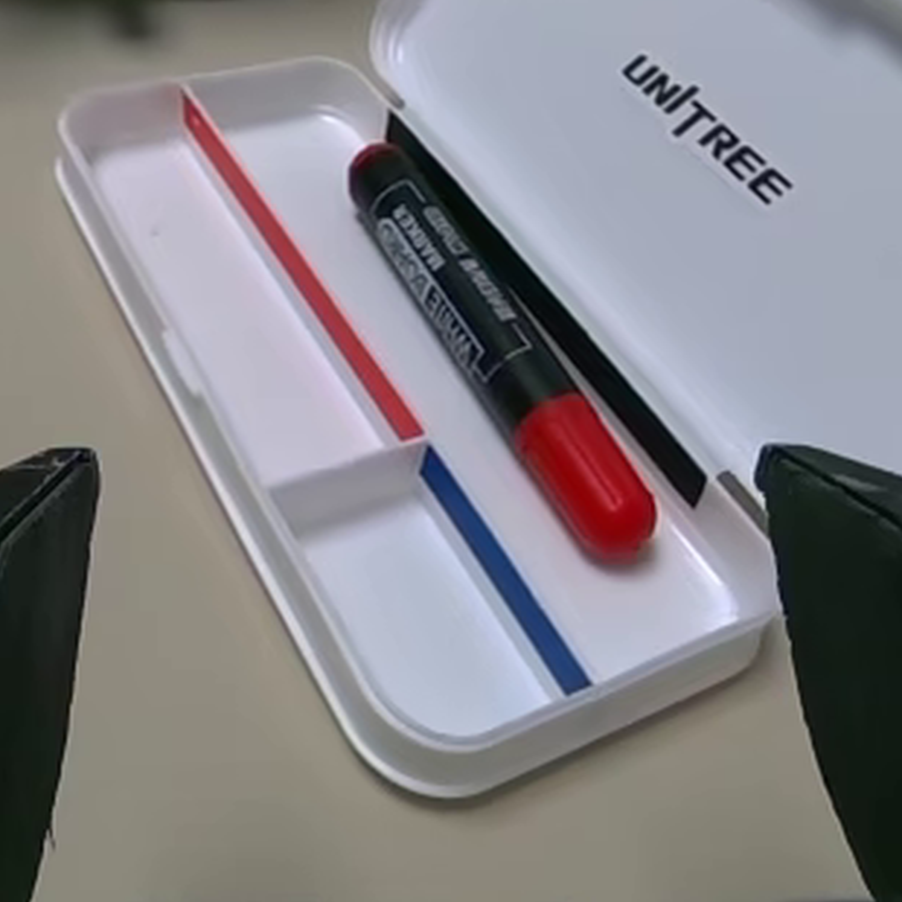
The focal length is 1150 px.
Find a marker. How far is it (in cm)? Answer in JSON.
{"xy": [522, 382], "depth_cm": 23.4}
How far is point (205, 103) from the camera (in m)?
0.303
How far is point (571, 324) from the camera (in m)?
0.246
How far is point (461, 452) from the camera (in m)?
0.233
